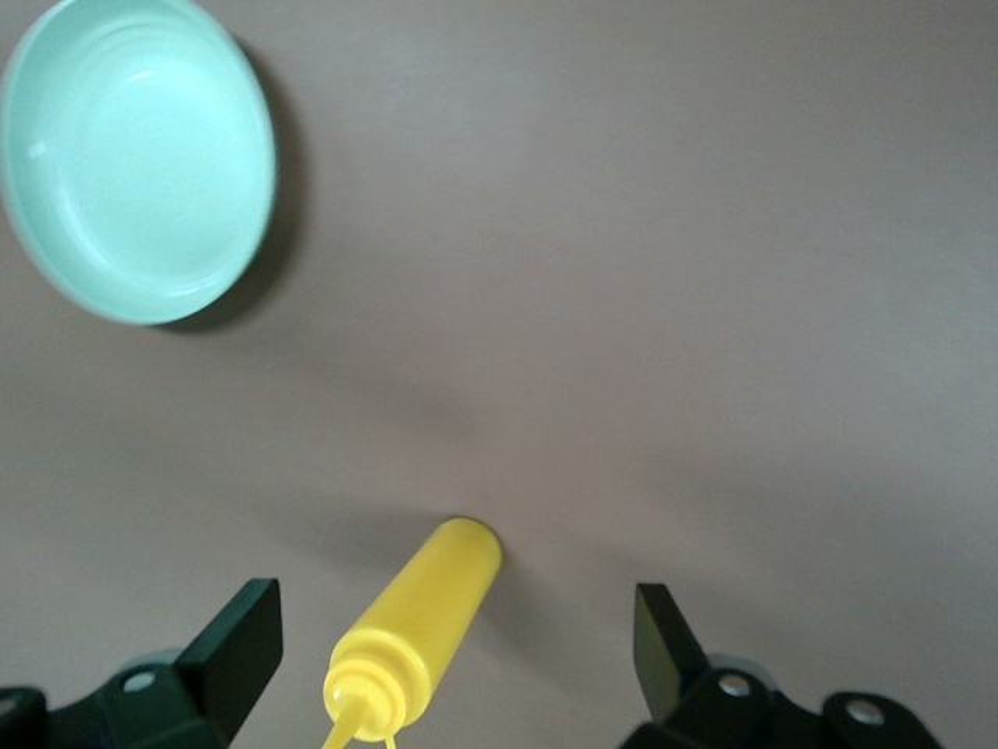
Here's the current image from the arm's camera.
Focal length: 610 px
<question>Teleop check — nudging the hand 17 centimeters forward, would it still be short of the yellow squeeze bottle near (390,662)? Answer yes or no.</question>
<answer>no</answer>
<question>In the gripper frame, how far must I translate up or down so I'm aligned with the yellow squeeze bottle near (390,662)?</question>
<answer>down 6.8 centimeters</answer>
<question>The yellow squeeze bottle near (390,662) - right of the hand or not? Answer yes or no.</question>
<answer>no</answer>
